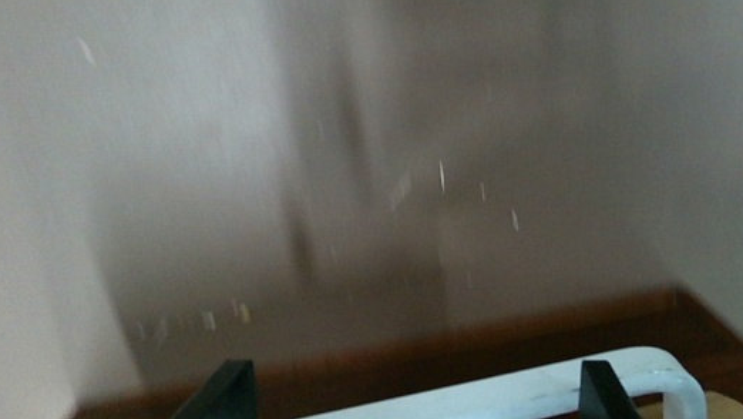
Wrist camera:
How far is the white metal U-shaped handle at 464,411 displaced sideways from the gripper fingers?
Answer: Right: 1.3 centimetres.
